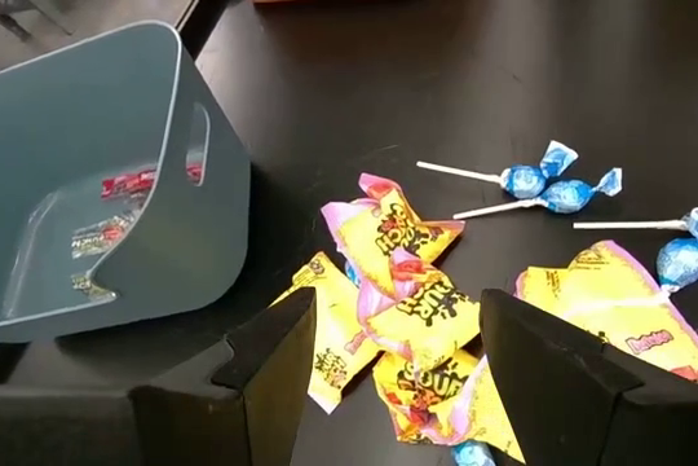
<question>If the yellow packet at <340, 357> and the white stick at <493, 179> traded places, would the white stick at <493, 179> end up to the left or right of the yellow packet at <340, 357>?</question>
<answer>Left.</answer>
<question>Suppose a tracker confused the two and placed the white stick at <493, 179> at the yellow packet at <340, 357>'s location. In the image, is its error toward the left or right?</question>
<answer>Left.</answer>
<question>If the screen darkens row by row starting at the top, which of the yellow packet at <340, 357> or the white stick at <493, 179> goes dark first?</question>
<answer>The white stick.</answer>
